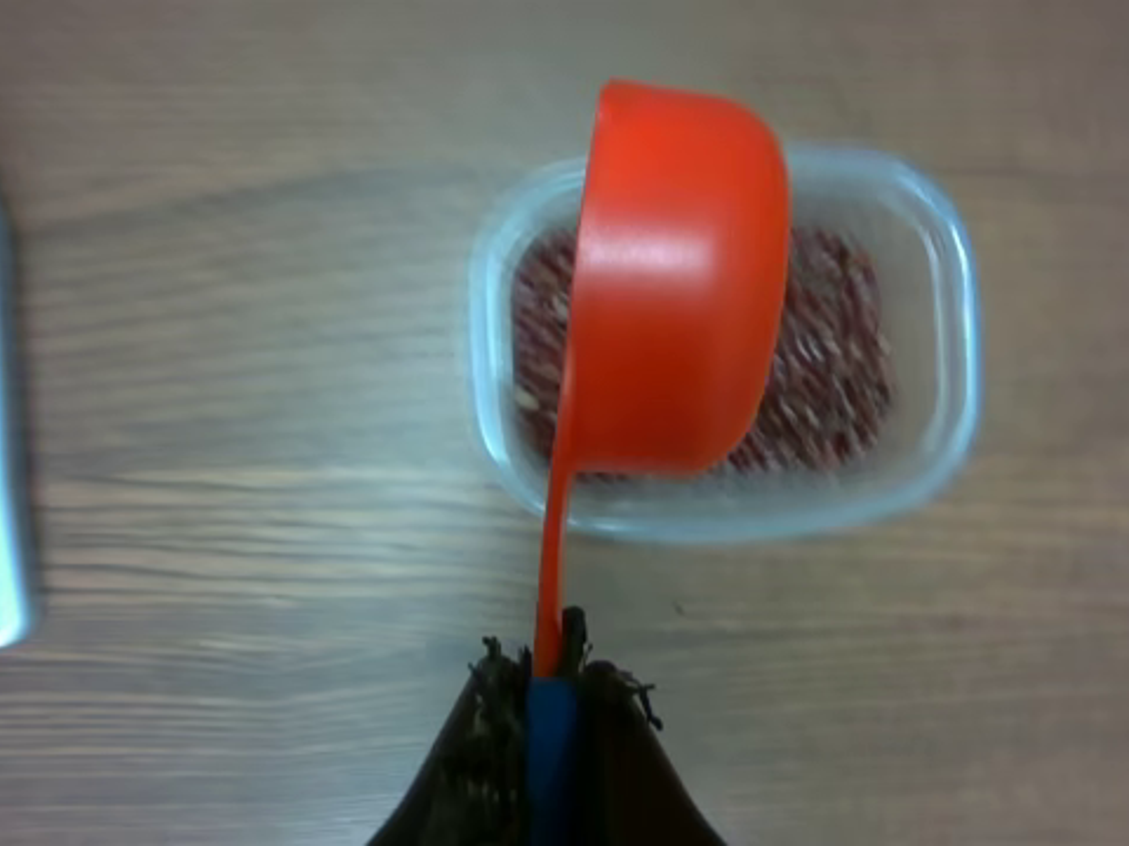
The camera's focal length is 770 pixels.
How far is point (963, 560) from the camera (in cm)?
31.4
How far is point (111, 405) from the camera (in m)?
0.297
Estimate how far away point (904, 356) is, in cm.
26.5
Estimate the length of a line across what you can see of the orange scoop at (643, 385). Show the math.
Actual span ≈ 2.9 cm
Opposite edges: (563, 376), (757, 399)
Apparent span = √((757 - 563)² + (399 - 376)²) = 195 px
